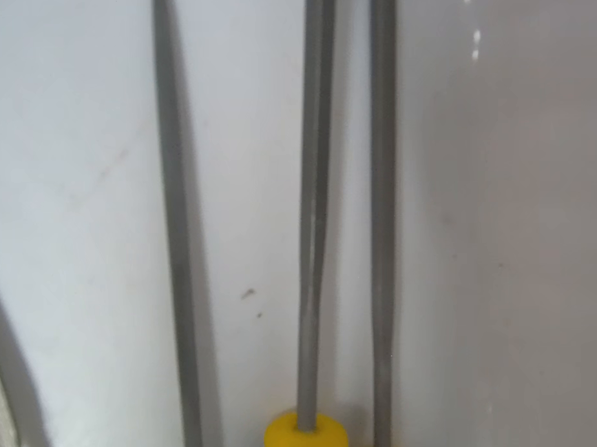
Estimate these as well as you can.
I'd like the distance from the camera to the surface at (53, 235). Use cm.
Approximately 7.3 cm.
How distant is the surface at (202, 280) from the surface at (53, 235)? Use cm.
Approximately 2.5 cm.
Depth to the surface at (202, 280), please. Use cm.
Approximately 7.8 cm.
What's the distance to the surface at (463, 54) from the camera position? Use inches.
Approximately 3.2 in.
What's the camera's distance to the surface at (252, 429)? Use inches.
Approximately 3.3 in.
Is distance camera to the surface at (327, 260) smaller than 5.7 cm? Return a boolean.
False
